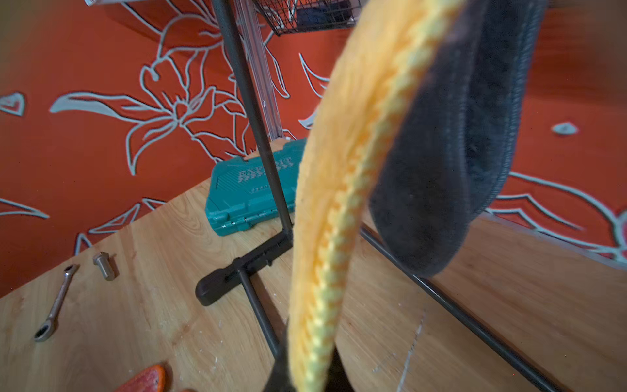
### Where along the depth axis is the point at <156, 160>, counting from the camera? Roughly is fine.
about 54 cm

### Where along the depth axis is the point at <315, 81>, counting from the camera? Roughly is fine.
about 52 cm

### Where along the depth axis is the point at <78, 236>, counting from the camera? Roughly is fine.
about 49 cm

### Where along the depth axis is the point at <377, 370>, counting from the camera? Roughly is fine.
about 23 cm

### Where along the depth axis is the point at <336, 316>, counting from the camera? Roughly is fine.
about 6 cm

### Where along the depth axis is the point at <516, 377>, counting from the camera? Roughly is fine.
about 21 cm

